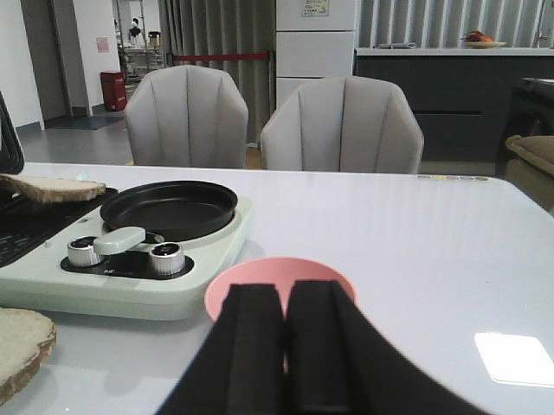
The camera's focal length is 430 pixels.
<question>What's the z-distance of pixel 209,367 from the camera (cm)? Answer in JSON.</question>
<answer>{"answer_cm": 7.7}</answer>
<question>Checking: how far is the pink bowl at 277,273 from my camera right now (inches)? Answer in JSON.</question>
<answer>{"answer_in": 16.8}</answer>
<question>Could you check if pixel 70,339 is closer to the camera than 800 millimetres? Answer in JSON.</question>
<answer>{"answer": true}</answer>
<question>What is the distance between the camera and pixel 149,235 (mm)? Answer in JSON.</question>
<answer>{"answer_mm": 459}</answer>
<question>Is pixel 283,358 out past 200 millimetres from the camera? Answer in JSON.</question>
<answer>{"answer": false}</answer>
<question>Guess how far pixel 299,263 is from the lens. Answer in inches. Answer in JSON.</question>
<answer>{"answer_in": 16.9}</answer>
